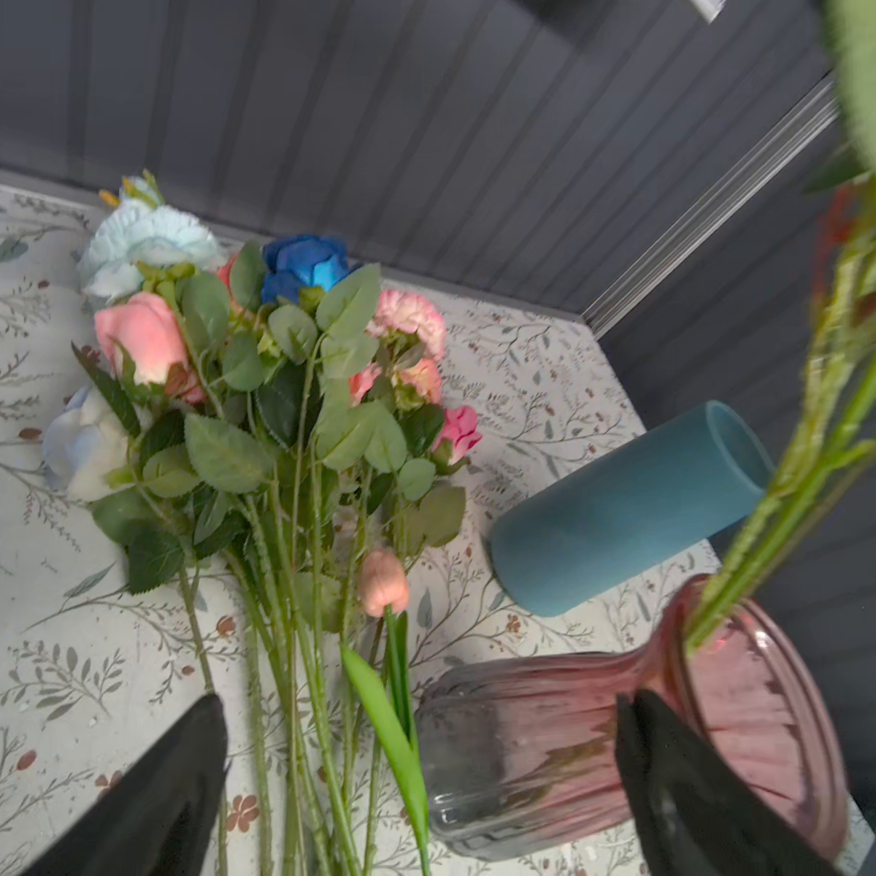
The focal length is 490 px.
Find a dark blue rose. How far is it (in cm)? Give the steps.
Pixel: (304, 260)
Edges: (268, 269), (349, 269)
Size in pixels = 349 - 268 = 81 px
Physical size ~ 5.2 cm
Distance from the camera = focal length * physical size / size in pixels = 490 * 5.2 / 81 = 31.5 cm
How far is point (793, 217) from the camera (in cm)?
65.9
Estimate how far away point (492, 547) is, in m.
0.450
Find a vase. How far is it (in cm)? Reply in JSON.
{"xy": [523, 786], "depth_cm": 24.9}
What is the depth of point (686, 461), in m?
0.314
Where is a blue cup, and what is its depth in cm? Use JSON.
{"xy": [660, 494], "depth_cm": 32.7}
